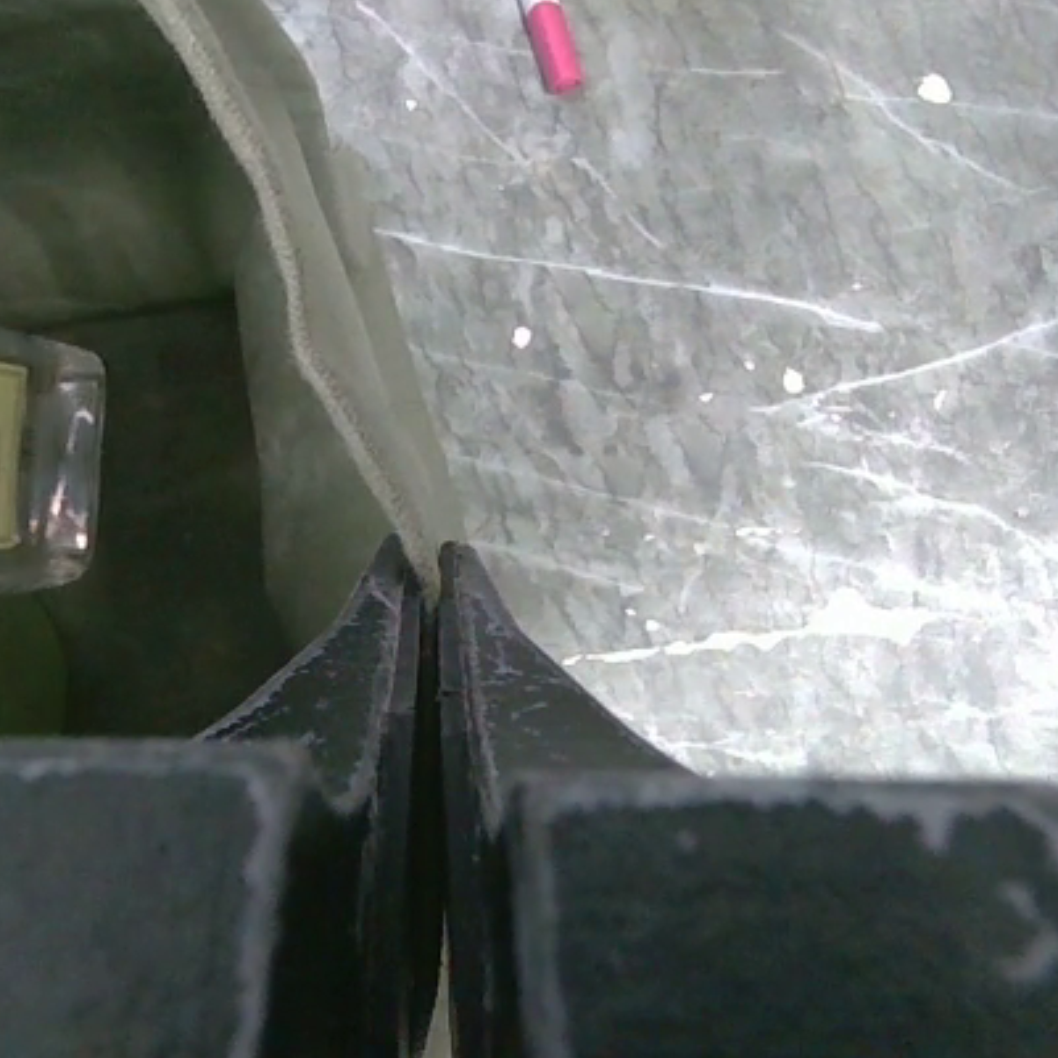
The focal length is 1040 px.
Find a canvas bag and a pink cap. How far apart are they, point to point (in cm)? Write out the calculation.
Canvas bag: pixel (46, 43), depth ≈ 24.3 cm
Pink cap: pixel (550, 35), depth ≈ 36.5 cm
Difference across the image ≈ 14.0 cm
Depth difference = 36.5 − 24.3 = 12.2 cm
Straight-line distance = √(difference across the image² + depth difference²) = √(14.0² + 12.2²) = 18.6 cm
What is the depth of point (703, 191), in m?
0.358
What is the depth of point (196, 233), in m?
0.344
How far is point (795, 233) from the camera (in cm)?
35.0
